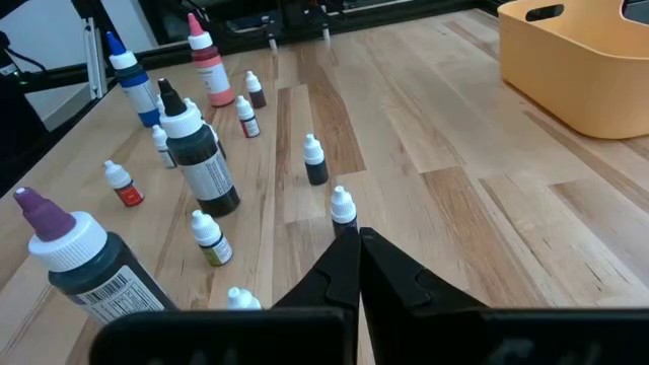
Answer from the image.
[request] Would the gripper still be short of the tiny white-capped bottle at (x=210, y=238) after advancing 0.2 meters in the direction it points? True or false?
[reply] False
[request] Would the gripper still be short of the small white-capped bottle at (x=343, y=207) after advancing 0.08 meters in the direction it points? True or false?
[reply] True
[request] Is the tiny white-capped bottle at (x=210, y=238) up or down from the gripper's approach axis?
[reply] Down
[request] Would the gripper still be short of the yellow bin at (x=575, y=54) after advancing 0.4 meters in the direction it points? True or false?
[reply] False
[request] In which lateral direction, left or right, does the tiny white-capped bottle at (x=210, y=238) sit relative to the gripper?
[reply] Left
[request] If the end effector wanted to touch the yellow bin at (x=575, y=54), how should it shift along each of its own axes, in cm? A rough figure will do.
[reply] Right by 19 centimeters, then up by 6 centimeters, then forward by 19 centimeters
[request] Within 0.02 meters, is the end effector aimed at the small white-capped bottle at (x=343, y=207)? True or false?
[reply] False
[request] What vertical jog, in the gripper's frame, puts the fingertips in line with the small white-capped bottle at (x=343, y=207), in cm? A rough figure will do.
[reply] Down by 4 centimeters
